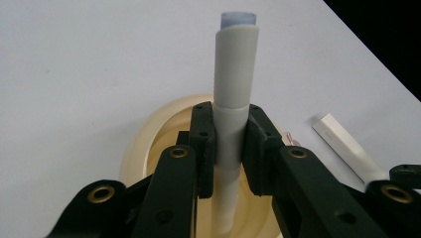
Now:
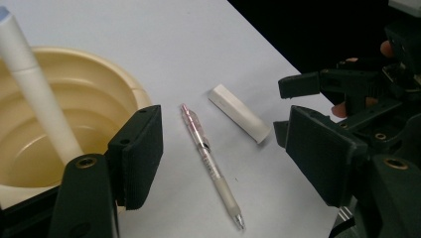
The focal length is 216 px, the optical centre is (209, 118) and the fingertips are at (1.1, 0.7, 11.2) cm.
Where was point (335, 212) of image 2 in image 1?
out of view
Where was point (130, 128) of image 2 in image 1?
[321, 202]
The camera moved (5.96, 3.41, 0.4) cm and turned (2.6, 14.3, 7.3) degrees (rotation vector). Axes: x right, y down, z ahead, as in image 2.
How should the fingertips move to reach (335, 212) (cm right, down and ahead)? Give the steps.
Match in image 1: out of view, so can't triangulate
Depth by eye: about 27.1 cm
Right of the camera: about 16.0 cm
Down from the camera: about 12.0 cm
From the fingertips = (right, down, depth) - fingertips = (16.0, 12.0, 27.1) - (1.1, 0.7, 11.2) = (14.9, 11.3, 15.9) cm
Would closing now pinch that exact spot? no
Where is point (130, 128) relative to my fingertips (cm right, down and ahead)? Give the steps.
Match in image 1: (321, 202)
Lens distortion: small
With the camera's turn undone = (321, 202) rotated by (-2.6, -14.3, -7.3) degrees = (270, 194)
Disparity in x = 270 - 130 = 140 px
Pixels from centre = 270 - 209 = 61 px
Depth = (focal length * move right - pixels from centre * move ahead) / disparity = (216 * 5.96 - 61 * 0.4) / 140 = (1287.36 - 24.4) / 140 = 1262.96 / 140 = 9.0 cm
Right of the camera = (x - centre x) * depth / focal length = (130 - 209) * 9.0 / 216 = -3.3 cm
Down from the camera = (y - centre y) * depth / focal length = (128 - 118) * 9.0 / 216 = 0.4 cm
From the fingertips = (right, down, depth) - fingertips = (-3.3, 0.4, 9.0) - (1.1, 0.7, 11.2) = (-4.4, -0.3, -2.2) cm
Would closing now pinch that exact spot? maybe
